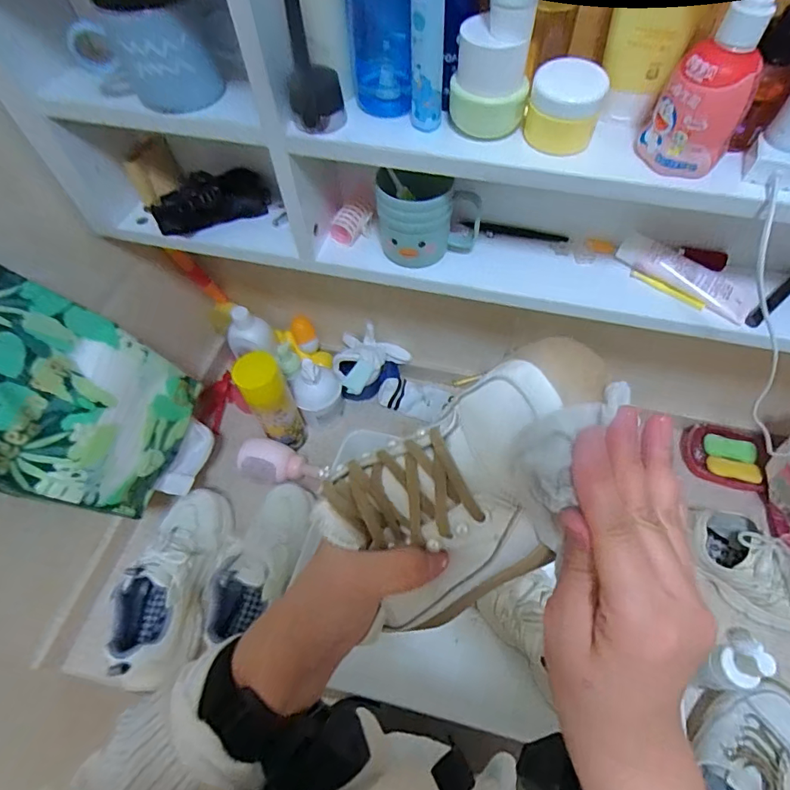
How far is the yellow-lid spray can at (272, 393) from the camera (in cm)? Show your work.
Edges: (247, 352), (296, 449)
Actual size ≈ 17.1 cm
Apparent size = sqrt((296 - 247)^2 + (449 - 352)^2) = 109 px
Focal length ≈ 470 px
Distance from the camera = focal length * actual size / apparent size = 470 * 17.1 / 109 = 73.7 cm
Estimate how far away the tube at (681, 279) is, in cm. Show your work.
Edges: (621, 243), (753, 309)
Actual size ≈ 16.1 cm
Apparent size = sqrt((753 - 621)^2 + (309 - 243)^2) = 148 px
Distance from the camera = focal length * actual size / apparent size = 470 * 16.1 / 148 = 51.1 cm
